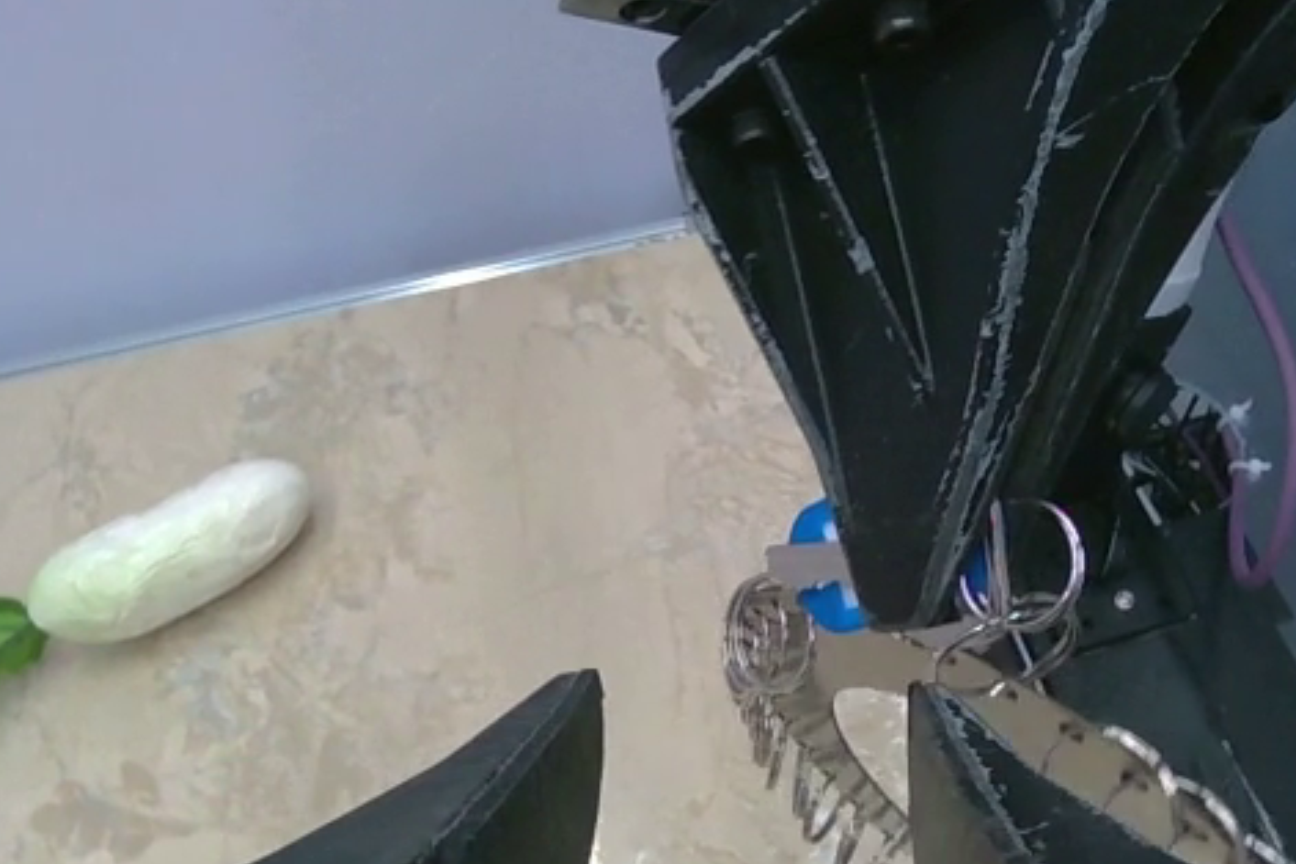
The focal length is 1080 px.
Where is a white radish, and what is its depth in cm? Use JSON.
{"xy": [152, 568], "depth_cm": 48.8}
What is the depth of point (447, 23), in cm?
57.9
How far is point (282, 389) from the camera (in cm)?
60.4
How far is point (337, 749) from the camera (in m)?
0.486
